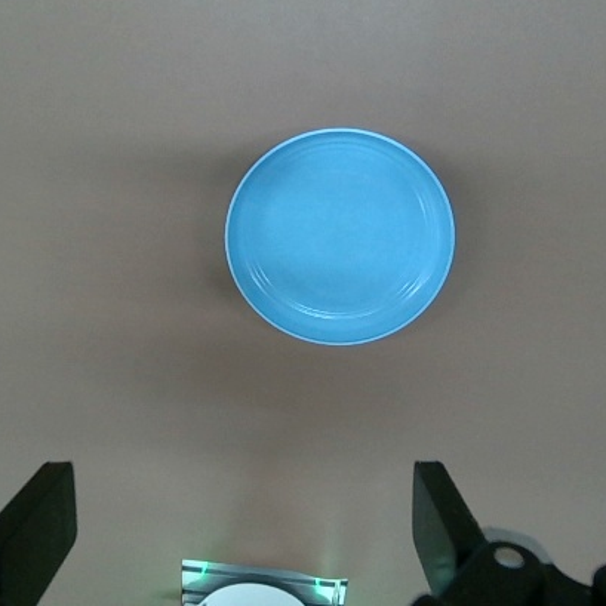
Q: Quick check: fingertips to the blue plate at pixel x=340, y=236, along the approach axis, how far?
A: Counting only the direction the gripper points, the blue plate at pixel x=340, y=236 is ahead of the jaw tips by 357 millimetres.
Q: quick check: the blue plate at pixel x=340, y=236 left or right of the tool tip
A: To grasp the blue plate at pixel x=340, y=236, the jaws have to slide right.
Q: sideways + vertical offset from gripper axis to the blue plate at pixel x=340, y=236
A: The in-plane displacement from the gripper axis to the blue plate at pixel x=340, y=236 amounts to 62 millimetres to the right and 50 millimetres up.
